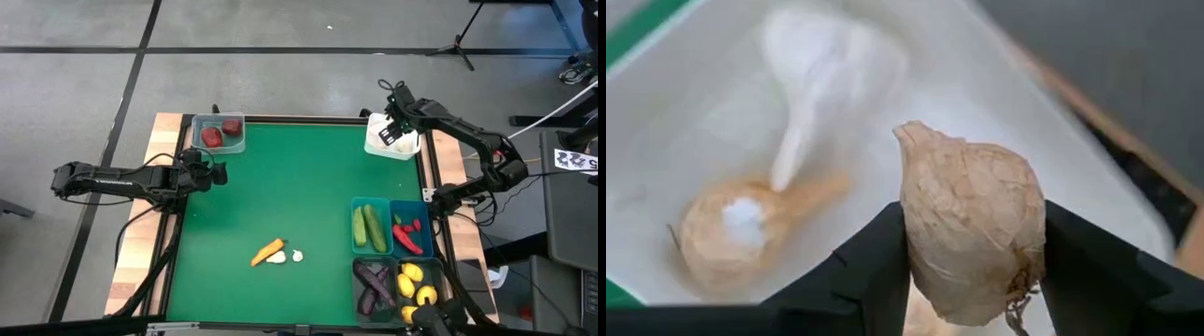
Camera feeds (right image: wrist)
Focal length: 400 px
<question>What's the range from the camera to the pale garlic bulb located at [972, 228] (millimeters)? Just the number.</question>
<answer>83</answer>
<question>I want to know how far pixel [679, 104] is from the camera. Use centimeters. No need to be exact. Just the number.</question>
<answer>19</answer>
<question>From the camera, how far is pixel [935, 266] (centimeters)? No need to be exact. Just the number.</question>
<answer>9</answer>
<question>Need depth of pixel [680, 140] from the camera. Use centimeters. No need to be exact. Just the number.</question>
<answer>19</answer>
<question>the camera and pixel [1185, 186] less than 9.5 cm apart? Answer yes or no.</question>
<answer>No</answer>
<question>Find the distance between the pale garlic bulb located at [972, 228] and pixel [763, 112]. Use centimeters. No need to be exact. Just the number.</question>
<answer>14</answer>
